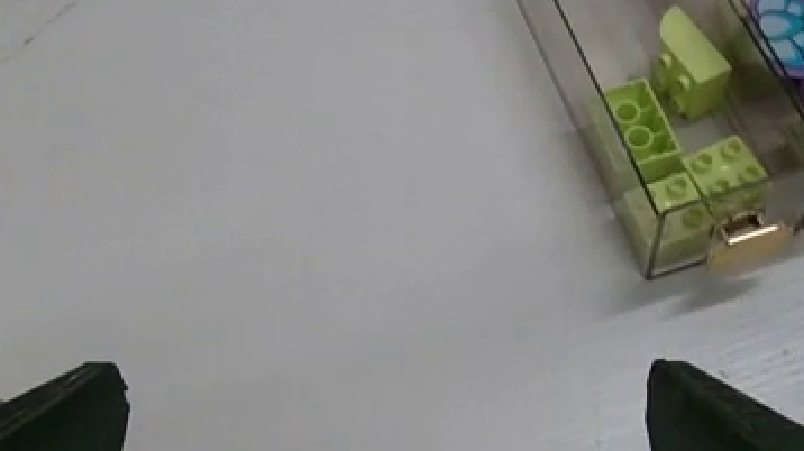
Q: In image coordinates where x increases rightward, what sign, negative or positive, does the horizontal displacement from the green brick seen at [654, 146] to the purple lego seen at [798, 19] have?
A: positive
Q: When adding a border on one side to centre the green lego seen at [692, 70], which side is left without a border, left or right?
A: left
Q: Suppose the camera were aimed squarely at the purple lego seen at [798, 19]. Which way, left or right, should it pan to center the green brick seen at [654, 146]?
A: left
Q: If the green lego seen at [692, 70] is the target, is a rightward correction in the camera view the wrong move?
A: no
